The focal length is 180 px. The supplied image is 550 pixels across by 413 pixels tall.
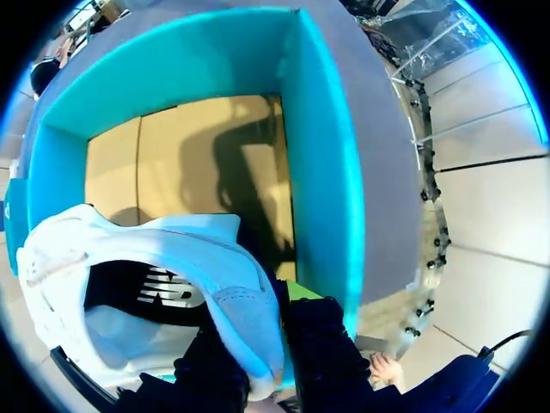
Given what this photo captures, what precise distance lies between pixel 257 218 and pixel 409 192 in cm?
25.2

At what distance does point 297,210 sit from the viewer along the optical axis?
19.5 centimetres

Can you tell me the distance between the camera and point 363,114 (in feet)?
0.751

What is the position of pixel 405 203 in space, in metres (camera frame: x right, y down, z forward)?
(0.216, -0.012, 0.241)

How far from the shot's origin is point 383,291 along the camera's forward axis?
0.244 m

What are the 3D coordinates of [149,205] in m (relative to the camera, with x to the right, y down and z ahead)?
(-0.165, -0.008, 0.203)

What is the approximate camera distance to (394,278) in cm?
24.5

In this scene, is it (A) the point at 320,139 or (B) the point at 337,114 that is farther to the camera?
(A) the point at 320,139

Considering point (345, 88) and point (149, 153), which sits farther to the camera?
point (345, 88)

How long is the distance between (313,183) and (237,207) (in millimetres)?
108

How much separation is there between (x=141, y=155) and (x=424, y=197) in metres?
1.658

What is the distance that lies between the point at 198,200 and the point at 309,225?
138mm

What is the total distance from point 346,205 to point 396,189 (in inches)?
8.67

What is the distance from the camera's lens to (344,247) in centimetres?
9.2

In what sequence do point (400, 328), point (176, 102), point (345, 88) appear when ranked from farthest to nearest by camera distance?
point (400, 328), point (345, 88), point (176, 102)

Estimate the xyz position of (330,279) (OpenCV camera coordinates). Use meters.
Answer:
(0.039, 0.046, 0.113)

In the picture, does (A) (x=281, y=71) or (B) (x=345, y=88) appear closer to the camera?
(A) (x=281, y=71)

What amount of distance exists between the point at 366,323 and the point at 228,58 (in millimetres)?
1645

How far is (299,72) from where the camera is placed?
123 millimetres

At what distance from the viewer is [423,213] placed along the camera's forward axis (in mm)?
1124

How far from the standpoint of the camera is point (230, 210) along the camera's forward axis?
0.701 ft

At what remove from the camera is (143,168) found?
20.1 centimetres

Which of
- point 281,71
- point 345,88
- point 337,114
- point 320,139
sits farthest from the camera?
point 345,88
